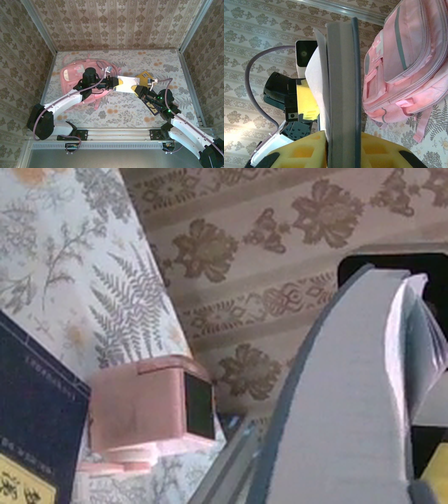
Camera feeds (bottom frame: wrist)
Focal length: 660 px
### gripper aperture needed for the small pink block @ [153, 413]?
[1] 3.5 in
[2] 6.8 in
1

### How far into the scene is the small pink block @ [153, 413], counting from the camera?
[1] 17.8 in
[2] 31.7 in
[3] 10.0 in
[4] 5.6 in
1

